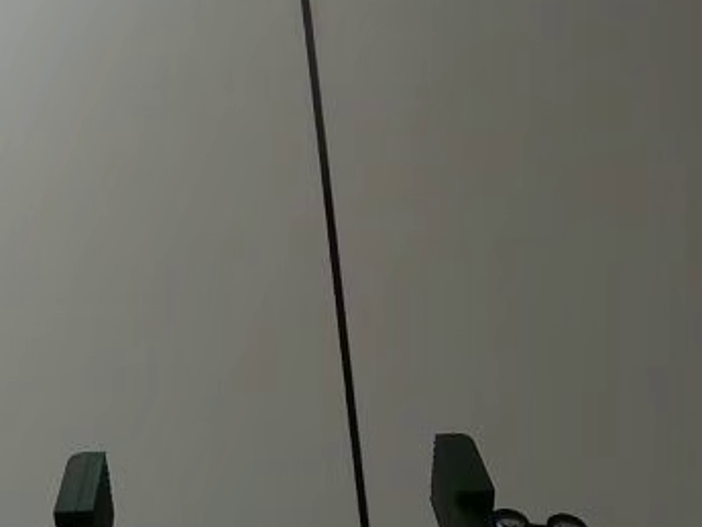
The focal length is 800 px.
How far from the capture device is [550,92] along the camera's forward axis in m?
0.384

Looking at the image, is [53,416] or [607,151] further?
[53,416]

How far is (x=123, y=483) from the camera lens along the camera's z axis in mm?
425

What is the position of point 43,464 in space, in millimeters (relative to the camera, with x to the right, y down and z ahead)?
(-172, 113, 435)

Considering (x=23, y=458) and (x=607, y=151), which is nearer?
(x=607, y=151)

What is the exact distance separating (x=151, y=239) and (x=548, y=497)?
23.3 cm

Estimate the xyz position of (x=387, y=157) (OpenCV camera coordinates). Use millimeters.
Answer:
(17, -53, 400)

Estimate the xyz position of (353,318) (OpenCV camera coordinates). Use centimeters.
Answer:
(0.0, 2.7, 40.3)

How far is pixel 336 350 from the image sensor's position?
0.404 m

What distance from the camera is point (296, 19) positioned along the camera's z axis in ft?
1.347

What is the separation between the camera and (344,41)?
40.5cm

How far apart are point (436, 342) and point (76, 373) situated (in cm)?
19.7

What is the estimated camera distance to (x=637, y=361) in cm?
37.4

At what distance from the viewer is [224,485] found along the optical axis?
0.413 metres

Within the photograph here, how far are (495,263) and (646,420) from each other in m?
0.094

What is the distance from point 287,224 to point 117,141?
4.30 inches

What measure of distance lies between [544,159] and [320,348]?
0.461 ft

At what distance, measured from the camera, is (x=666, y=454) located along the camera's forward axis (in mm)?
371

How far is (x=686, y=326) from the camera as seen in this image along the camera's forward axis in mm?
371

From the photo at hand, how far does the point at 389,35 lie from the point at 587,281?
0.496 feet
